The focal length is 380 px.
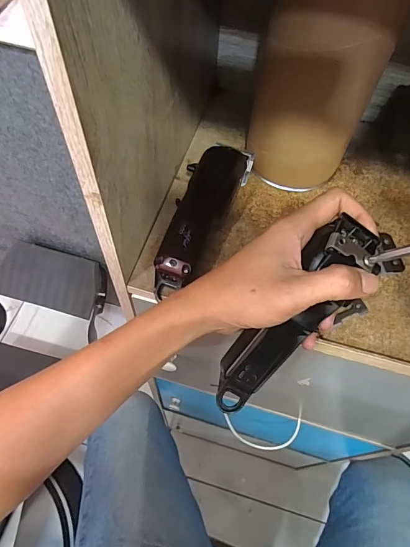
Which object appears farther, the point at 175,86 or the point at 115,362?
the point at 175,86

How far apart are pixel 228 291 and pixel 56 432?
0.528ft

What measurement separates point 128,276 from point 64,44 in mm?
205

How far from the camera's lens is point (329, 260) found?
10.51 inches

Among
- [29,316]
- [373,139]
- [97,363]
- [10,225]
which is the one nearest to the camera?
[97,363]

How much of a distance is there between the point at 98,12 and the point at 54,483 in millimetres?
1080

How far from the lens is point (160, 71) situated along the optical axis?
27.6 centimetres

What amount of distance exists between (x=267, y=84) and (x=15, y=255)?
85.7 centimetres

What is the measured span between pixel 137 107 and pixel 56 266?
80.5 cm

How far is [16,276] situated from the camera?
99.5 centimetres

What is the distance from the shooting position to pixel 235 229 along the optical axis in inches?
14.78

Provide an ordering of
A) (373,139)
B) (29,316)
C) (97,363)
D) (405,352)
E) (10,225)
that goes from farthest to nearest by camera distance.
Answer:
(29,316), (10,225), (373,139), (405,352), (97,363)

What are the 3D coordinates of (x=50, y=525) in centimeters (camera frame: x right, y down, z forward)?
(-37.8, 61.5, 93.0)

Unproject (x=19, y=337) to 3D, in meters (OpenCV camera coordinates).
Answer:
(-0.593, 0.206, 1.220)

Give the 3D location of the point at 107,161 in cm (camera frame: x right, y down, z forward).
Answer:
(-5.9, -6.7, 23.0)

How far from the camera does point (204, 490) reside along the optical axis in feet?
5.38

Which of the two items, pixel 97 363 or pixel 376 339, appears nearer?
pixel 97 363

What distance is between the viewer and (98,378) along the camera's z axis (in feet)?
0.90

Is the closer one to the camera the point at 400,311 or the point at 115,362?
the point at 115,362

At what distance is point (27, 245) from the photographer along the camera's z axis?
0.97m

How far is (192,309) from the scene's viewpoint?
0.918ft

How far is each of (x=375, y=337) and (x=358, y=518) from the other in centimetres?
41.4

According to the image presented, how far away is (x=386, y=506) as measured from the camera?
59.1 centimetres
